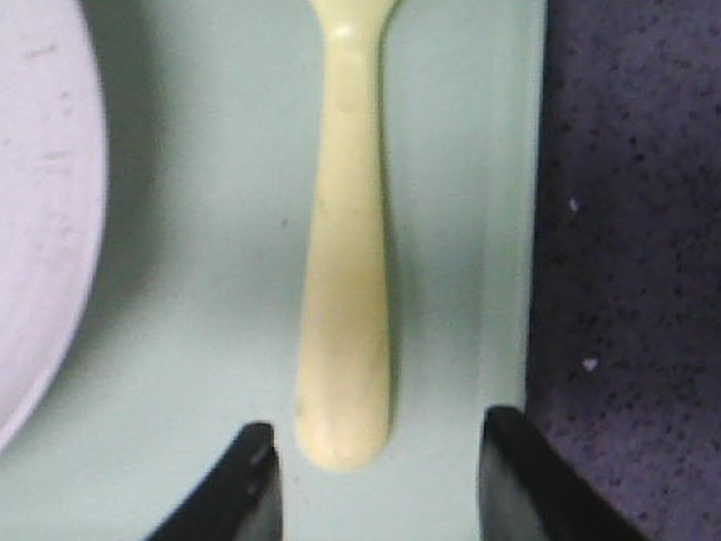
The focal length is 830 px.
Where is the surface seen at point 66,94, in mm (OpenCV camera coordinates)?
(-63, -38, 178)

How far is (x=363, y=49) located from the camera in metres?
0.187

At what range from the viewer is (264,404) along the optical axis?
20.0cm

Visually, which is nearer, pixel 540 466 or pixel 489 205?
pixel 540 466

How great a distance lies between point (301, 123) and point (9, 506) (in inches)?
4.56

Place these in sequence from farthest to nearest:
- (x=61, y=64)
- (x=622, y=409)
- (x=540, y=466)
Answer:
(x=622, y=409) → (x=61, y=64) → (x=540, y=466)

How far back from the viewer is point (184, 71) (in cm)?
19.3

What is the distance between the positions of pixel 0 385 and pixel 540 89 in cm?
13.9

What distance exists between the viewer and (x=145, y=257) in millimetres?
198

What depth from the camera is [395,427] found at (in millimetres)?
199

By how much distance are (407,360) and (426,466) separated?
26 millimetres

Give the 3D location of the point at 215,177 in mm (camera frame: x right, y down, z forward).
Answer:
(-34, -22, 195)

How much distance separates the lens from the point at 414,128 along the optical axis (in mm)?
192

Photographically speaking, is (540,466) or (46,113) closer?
(540,466)

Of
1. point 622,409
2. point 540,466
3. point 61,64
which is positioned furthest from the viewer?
point 622,409

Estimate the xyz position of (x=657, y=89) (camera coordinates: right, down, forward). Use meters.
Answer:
(0.069, -0.042, 0.191)

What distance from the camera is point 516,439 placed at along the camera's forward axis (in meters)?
0.103

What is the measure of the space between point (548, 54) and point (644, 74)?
2.3 cm

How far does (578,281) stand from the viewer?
0.196 m

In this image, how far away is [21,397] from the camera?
0.174 m

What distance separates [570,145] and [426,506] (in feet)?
0.303

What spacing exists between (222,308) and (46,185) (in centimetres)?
4.8

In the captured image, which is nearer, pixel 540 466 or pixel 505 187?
pixel 540 466
